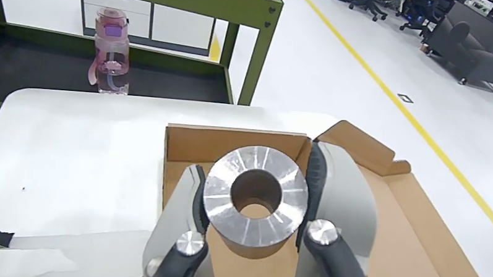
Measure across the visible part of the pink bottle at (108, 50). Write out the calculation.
True size ~ 7.3 cm
Edges: (96, 50), (128, 51)
Size in pixels = sqrt((128 - 96)**2 + (51 - 50)**2) = 32 px
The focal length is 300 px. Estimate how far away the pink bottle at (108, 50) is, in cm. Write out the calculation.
Distance from the camera = focal length * true size / size in pixels = 300 * 7.3 / 32 = 68.4 cm
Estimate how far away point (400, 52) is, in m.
3.176
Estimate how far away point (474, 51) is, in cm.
294.3
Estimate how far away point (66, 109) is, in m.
0.462
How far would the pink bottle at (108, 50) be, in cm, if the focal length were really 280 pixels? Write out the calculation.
Distance from the camera = focal length * true size / size in pixels = 280 * 7.3 / 32 = 63.9 cm
